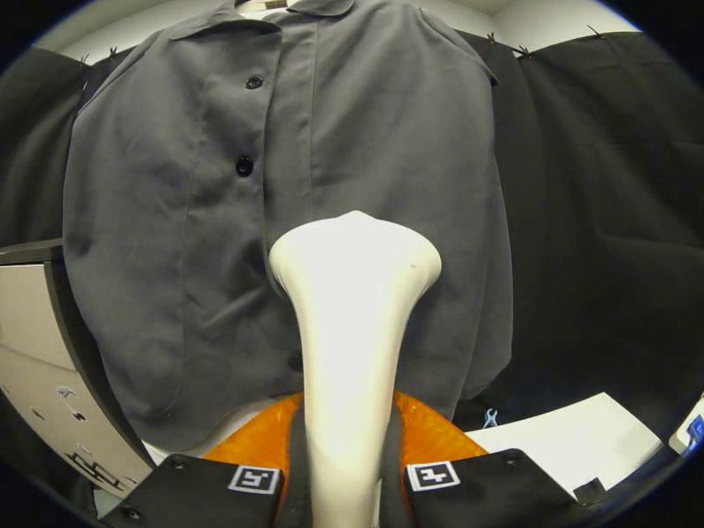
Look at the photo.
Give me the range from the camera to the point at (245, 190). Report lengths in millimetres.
Roughly 220 mm from the viewpoint.

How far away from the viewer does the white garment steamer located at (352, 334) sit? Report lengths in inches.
Depth: 5.0 in.

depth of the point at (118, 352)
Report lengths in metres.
The point at (118, 352) sits about 0.193 m away.

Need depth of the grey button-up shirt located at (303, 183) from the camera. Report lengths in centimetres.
Maybe 22.3 cm.

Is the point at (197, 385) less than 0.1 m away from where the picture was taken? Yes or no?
no

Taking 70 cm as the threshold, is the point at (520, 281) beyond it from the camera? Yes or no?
yes

